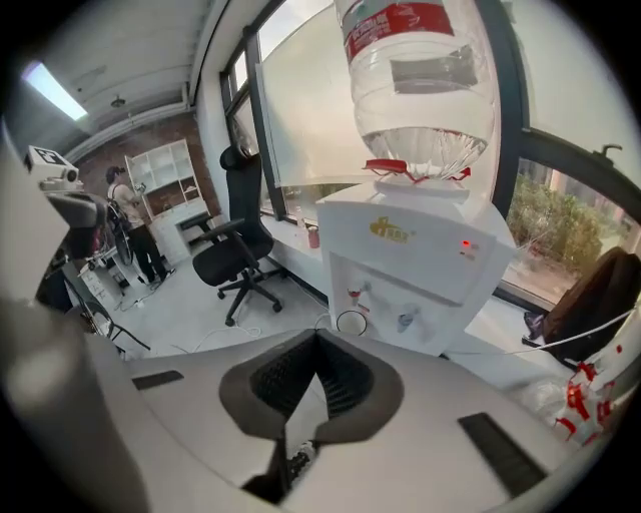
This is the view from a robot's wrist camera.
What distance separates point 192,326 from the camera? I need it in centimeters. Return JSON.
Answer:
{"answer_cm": 99}
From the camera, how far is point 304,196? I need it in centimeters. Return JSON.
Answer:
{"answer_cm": 134}
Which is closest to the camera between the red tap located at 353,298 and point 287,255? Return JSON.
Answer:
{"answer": "red tap located at 353,298"}
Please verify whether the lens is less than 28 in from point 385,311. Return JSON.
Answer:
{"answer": true}
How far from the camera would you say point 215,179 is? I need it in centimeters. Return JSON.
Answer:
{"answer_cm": 218}
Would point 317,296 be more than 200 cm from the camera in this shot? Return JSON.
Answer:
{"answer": false}
